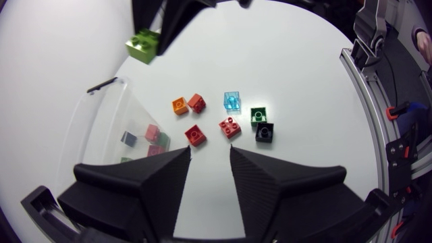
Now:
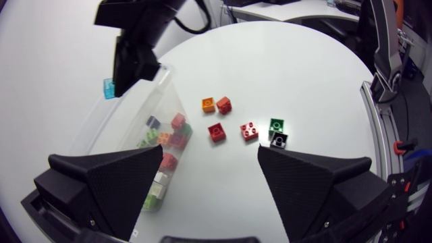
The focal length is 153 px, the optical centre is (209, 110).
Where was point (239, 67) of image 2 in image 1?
[206, 57]
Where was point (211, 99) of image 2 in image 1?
[182, 99]
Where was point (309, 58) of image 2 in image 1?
[279, 32]
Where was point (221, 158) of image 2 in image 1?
[207, 162]
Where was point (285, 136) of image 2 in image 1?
[271, 125]
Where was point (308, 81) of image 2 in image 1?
[283, 57]
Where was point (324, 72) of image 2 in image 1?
[298, 45]
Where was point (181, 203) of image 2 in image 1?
[179, 217]
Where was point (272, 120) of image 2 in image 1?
[252, 110]
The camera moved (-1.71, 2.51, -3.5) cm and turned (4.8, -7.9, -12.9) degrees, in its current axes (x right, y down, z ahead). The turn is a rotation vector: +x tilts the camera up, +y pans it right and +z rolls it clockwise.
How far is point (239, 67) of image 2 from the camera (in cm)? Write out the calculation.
Match in image 1: (206, 57)
Lens distortion: small
With the camera's turn undone = (206, 57) rotated by (-4.8, 7.9, 12.9) degrees = (237, 73)
Disparity in y = 73 - 67 = 6 px, too small to triangulate
Depth ~ 49.5 cm
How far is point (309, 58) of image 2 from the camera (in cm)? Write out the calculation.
Match in image 1: (279, 32)
Lens distortion: too large to triangulate
Depth ~ 43.3 cm
